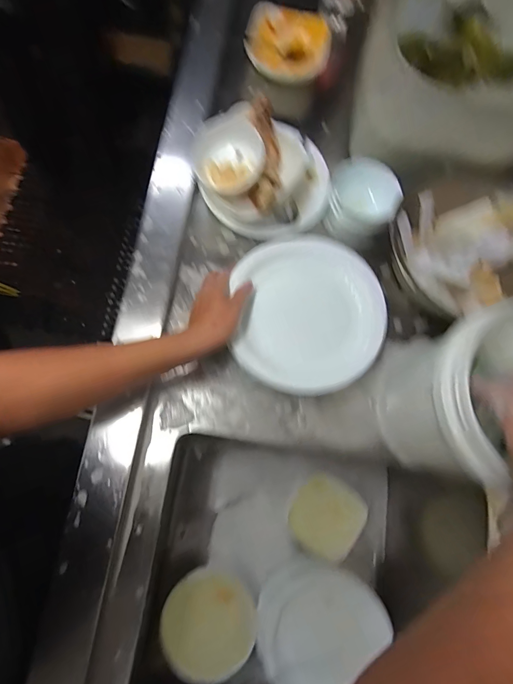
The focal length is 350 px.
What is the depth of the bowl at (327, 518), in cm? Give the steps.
Edge pixels: (344, 482), (305, 551)
Real size ≈ 16.9 cm
Size in pixels = √((344 − 305)² + (551 − 482)²) = 79 px
Distance = focal length × real size ÷ size in pixels = 350 × 16.9 ÷ 79 = 74.9 cm
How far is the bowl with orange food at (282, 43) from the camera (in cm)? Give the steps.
Edge pixels: (244, 43), (331, 43)
Real size ≈ 17.1 cm
Size in pixels = 331 − 244 = 87 px
Distance = focal length × real size ÷ size in pixels = 350 × 17.1 ÷ 87 = 68.8 cm
